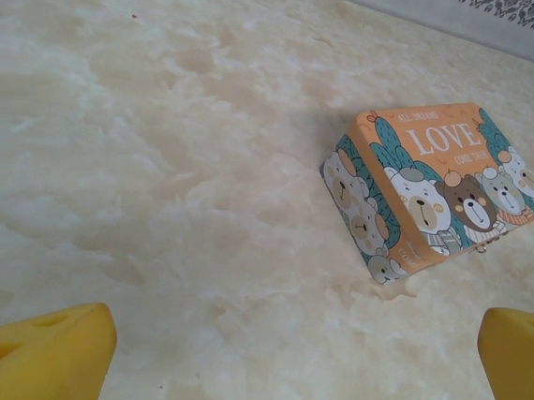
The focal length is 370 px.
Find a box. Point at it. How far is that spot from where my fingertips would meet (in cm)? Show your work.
Where the fingertips would meet: pixel (296, 325), depth ~ 9.4 cm
Box: pixel (427, 183), depth ~ 28.0 cm
Ahead = object depth - fingertip depth = 28.0 - 9.4 = 18.6 cm
Right of the fingertips ~ 10.1 cm
Down from the fingertips ~ -4.1 cm
Total distance = sqrt(ahead**2 + right**2 + down**2) = sqrt(18.6**2 + 10.1**2 + (-4.1)**2) = 21.6 cm
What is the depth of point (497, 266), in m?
0.37
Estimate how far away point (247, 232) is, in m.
0.28
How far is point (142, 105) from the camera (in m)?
0.31
